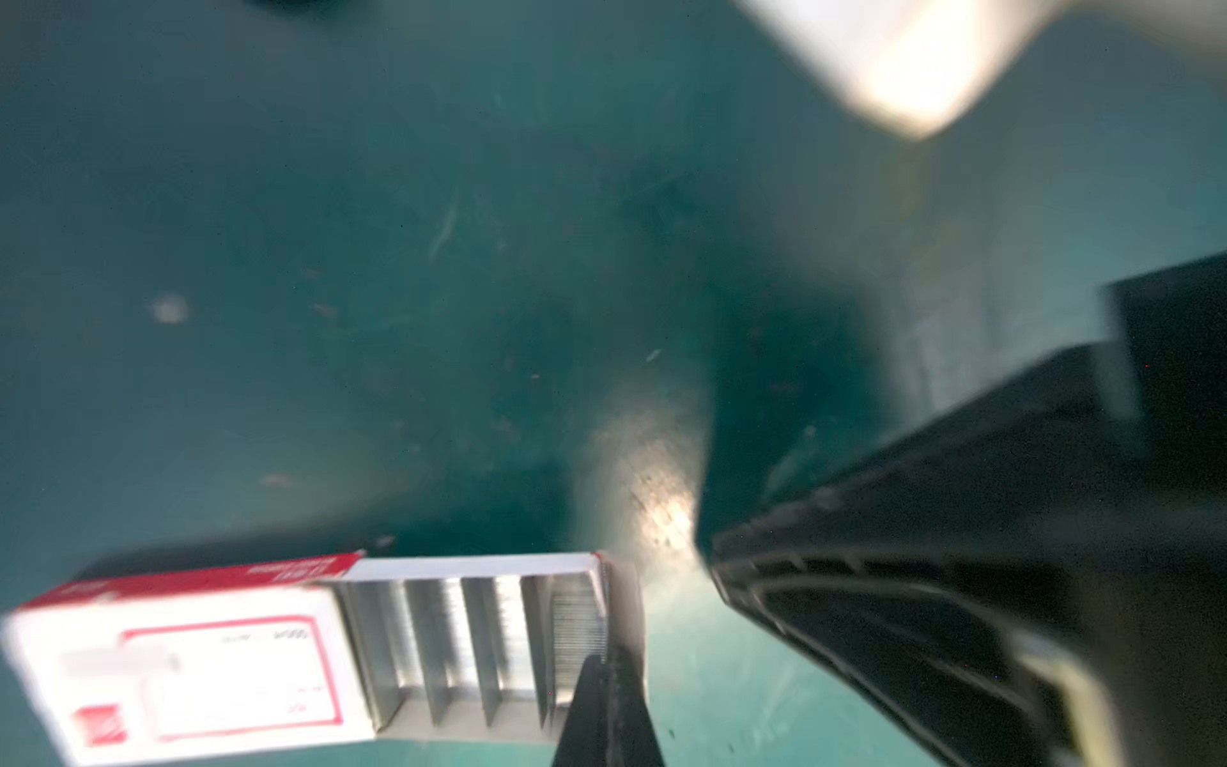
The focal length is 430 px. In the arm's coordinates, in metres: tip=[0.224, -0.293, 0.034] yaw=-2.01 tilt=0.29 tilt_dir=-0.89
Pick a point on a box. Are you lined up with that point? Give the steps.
Box: at (199, 663)
Where the gripper would land: (596, 608)
Gap right in the picture ~ -0.092 m
Gap up in the picture ~ -0.006 m
Picture right, in the arm's axes = (cos(yaw), sin(yaw)) = (cos(-2.01), sin(-2.01)) = (-0.425, -0.905)
Picture up, in the arm's axes = (-sin(yaw), cos(yaw)) = (0.905, -0.425)
Move = gap right * picture right + gap up * picture up = -0.092 * (-0.425, -0.905) + (-0.006) * (0.905, -0.425) = (0.034, 0.086) m
New position = tip + move = (0.224, -0.293) + (0.034, 0.086) = (0.258, -0.207) m
Length of the move = sqrt(0.034**2 + 0.086**2) = 0.092 m
Lined up (within 0.02 m)? 0.092 >= 0.02, so no
